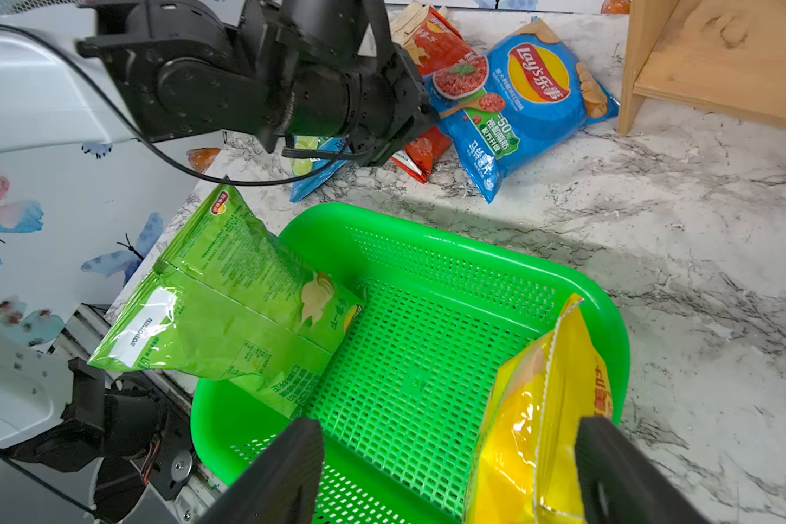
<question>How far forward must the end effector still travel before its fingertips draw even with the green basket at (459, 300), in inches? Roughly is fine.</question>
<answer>Roughly 11 in ahead of the tips.</answer>
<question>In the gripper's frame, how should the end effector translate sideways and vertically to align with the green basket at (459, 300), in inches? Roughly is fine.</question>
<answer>Shift 1 in right and 6 in down.</answer>
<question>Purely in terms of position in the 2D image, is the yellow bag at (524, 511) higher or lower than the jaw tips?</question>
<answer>The yellow bag at (524, 511) is lower in the 2D image.</answer>
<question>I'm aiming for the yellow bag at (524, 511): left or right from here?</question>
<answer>Right, I think.</answer>
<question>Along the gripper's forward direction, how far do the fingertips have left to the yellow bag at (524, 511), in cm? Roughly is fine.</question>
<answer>About 3 cm, forward only.</answer>
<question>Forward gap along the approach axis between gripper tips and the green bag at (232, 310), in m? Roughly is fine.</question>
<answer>Approximately 0.20 m.</answer>
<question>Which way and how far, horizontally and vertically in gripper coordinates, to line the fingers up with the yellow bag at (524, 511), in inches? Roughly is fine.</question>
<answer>It's 2 in right and 4 in down in the gripper's frame.</answer>
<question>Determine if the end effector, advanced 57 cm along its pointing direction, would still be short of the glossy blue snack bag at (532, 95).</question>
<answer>Nope.</answer>
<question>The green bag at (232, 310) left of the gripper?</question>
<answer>Yep.</answer>
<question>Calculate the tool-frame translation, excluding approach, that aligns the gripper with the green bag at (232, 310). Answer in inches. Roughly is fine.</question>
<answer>The sideways and vertical offset from the gripper's axis to the green bag at (232, 310) is 7 in left and 4 in down.</answer>
